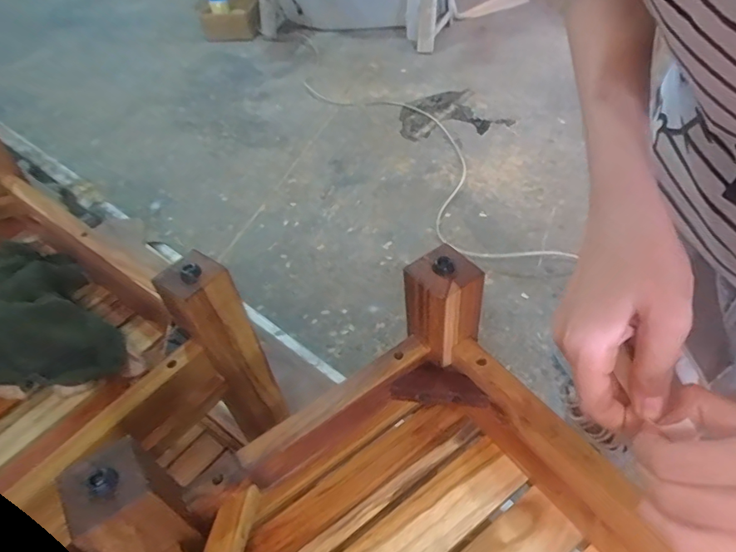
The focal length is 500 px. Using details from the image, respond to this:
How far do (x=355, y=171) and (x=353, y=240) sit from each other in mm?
540

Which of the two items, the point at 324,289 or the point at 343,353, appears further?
the point at 324,289

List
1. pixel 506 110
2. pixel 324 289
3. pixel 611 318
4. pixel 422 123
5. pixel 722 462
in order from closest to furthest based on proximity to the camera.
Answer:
1. pixel 722 462
2. pixel 611 318
3. pixel 324 289
4. pixel 422 123
5. pixel 506 110

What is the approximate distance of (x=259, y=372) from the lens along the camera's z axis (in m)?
0.51

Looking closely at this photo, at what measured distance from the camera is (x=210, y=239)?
177.2 centimetres

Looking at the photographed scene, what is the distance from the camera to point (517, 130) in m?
2.17

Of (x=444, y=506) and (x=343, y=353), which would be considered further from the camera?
(x=343, y=353)

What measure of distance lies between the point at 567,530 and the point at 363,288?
118.6 cm

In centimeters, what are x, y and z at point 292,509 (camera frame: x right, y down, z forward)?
(-5.7, 17.8, 37.9)

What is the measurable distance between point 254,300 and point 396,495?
1221 millimetres

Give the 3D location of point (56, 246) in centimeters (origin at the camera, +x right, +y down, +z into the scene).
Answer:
(-38.7, -3.7, 62.5)

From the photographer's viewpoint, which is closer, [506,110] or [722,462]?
[722,462]

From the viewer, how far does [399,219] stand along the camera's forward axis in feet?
5.58

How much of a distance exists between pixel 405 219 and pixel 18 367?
1347 millimetres

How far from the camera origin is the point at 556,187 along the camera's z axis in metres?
1.79

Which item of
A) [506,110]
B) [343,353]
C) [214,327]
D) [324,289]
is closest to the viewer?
[214,327]

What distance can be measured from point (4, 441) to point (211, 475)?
230 millimetres

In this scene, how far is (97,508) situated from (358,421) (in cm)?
19.7

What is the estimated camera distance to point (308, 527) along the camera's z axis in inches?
14.59

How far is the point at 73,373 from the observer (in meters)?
0.46

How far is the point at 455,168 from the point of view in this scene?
2.01m

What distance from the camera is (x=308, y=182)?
6.611 ft

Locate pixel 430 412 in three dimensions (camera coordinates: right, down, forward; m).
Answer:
(0.054, 0.116, 0.422)
